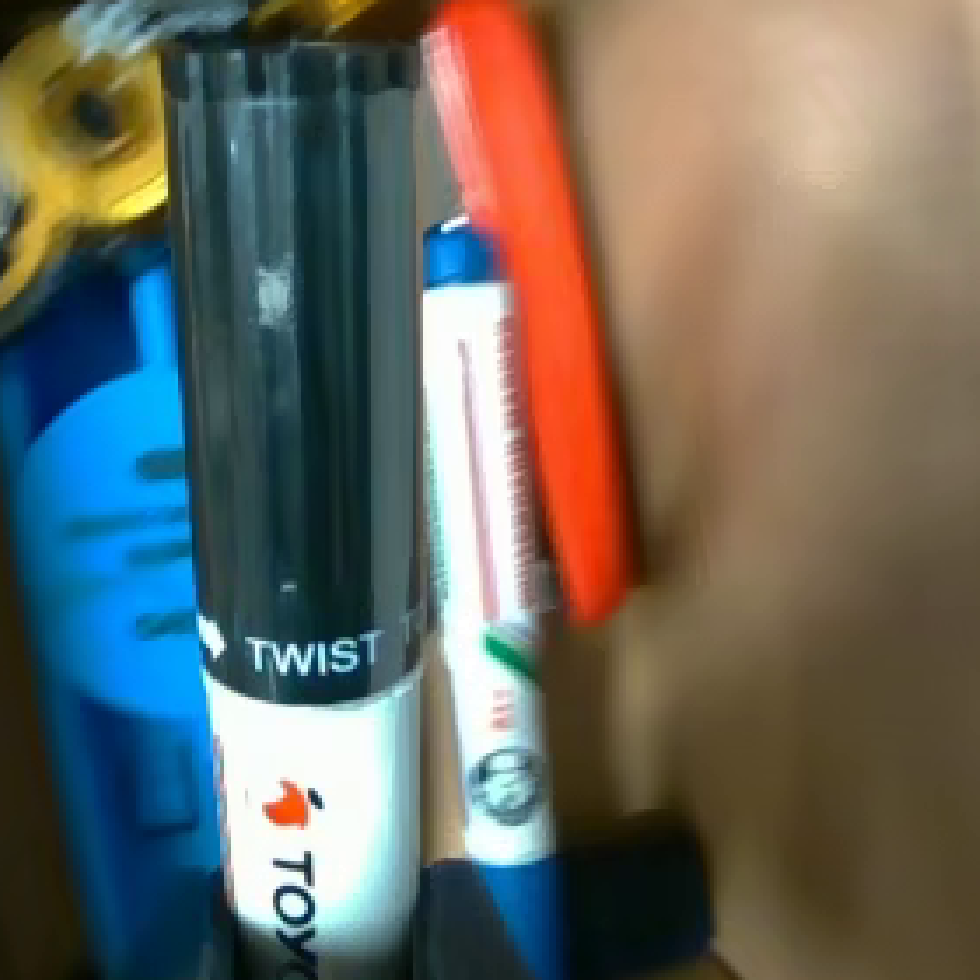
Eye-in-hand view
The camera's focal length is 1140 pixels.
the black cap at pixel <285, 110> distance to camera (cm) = 6.2
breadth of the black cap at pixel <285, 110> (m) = 0.014
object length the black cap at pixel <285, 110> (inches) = 1.6
